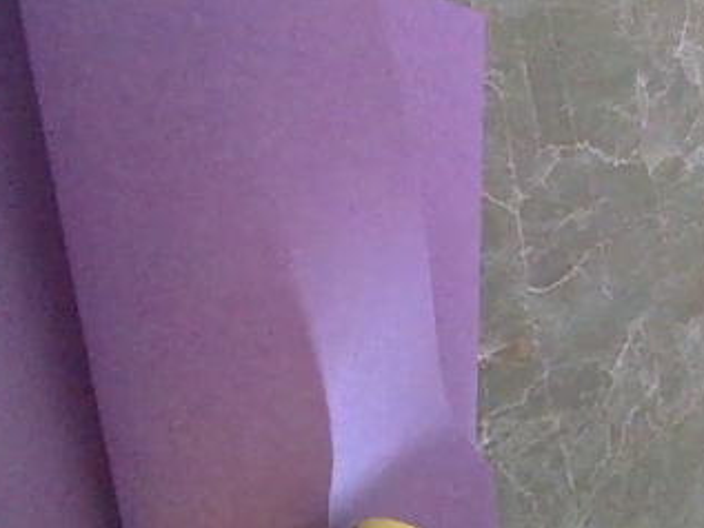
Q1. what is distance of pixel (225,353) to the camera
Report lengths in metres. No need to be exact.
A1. 0.08

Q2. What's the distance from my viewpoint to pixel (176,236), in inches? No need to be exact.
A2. 3

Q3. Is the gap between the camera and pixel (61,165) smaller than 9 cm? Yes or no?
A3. Yes

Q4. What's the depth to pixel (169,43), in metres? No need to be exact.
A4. 0.07

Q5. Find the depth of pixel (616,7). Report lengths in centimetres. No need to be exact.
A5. 14

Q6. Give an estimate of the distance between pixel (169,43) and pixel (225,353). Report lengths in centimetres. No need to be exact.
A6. 3

